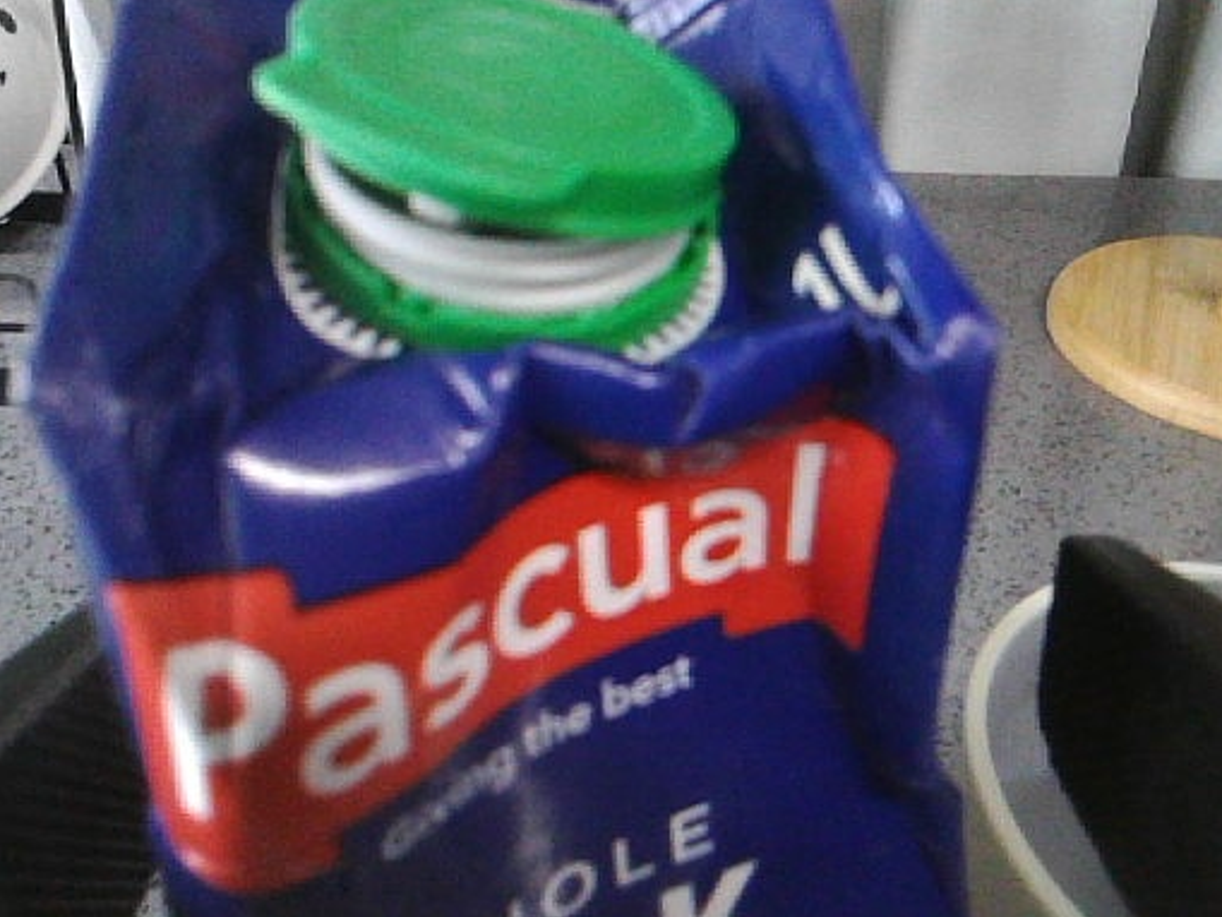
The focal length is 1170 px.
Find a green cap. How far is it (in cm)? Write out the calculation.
Position in the image: (514, 106)
Opposite edges: (289, 43), (719, 172)
Size in the image = sqrt((719 - 289)^2 + (172 - 43)^2) = 449 px
Actual size ≈ 3.0 cm
Distance from the camera = focal length * actual size / size in the image = 1170 * 3.0 / 449 = 7.8 cm
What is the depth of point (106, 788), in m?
0.085
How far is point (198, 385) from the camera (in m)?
0.067
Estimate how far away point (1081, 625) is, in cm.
9.8
